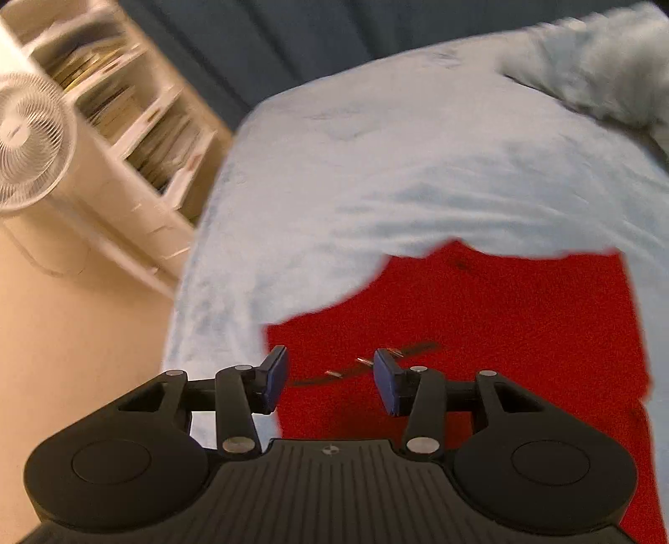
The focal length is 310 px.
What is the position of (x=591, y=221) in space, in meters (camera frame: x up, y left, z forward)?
(0.080, -0.352, 0.311)

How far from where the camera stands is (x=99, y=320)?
74.3 centimetres

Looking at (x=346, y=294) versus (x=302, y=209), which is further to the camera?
(x=302, y=209)

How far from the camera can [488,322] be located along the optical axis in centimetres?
29.1

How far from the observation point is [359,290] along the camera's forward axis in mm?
402

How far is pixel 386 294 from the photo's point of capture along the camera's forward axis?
367mm

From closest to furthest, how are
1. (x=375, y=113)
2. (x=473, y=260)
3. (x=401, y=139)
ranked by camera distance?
(x=473, y=260)
(x=401, y=139)
(x=375, y=113)

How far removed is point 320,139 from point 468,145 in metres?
0.354

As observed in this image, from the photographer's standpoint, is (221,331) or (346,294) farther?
(221,331)

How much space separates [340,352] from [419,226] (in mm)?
212

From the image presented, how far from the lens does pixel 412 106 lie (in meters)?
0.614

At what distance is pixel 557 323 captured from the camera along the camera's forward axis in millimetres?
251

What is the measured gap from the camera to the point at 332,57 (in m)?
0.860

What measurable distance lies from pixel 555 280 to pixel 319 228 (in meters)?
0.366

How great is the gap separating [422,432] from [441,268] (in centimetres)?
32.3

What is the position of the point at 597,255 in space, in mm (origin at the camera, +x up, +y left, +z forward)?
(30, -317, 275)

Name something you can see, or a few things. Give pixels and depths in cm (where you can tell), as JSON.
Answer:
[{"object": "white bookshelf", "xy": [138, 125], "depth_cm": 72.8}, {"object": "white fan", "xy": [29, 138]}]

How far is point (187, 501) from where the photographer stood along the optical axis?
3.9 centimetres
